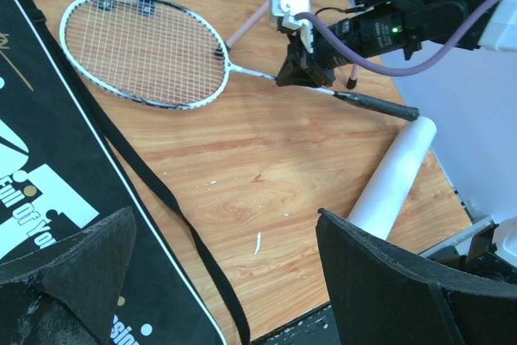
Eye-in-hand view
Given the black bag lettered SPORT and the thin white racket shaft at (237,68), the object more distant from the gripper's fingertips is the thin white racket shaft.
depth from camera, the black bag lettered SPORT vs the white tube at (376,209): closer
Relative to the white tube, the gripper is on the left.
